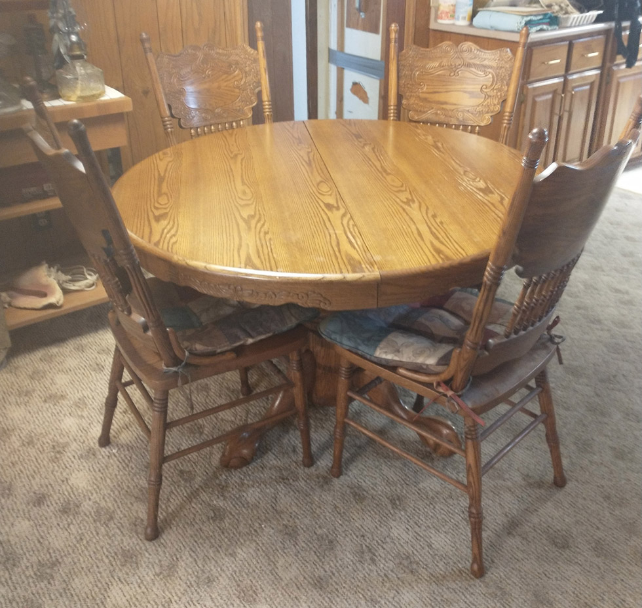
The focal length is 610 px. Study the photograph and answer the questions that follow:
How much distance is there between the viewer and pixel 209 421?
1.93 meters

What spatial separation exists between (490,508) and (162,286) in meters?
1.07

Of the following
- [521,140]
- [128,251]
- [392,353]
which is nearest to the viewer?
[128,251]

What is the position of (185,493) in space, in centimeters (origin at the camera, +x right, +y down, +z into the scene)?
(-37, 52, 167)

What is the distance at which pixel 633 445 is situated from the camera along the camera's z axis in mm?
1808

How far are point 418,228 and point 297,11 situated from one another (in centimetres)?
254

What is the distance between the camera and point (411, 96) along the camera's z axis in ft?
7.50

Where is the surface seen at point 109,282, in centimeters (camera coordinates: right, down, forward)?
(-46, -5, 132)

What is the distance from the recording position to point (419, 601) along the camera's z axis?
4.58 ft

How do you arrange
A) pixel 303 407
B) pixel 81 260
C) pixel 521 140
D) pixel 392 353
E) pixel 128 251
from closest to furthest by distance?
pixel 128 251 → pixel 392 353 → pixel 303 407 → pixel 81 260 → pixel 521 140

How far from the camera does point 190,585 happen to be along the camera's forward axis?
1.43 metres

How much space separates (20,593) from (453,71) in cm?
205

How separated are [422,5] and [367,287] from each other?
2.55 metres

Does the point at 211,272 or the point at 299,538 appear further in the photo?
the point at 299,538

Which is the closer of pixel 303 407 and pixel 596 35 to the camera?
pixel 303 407

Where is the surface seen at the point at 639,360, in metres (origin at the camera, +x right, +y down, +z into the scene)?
(1.12, 0.20, 2.17)

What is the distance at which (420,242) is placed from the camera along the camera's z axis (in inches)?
52.0

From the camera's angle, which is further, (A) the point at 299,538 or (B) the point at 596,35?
(B) the point at 596,35

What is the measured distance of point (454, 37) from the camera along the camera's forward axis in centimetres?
314

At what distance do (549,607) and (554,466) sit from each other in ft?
1.28

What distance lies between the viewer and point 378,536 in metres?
1.55

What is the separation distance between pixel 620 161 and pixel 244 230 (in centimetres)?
77

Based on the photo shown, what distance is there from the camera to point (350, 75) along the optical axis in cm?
370
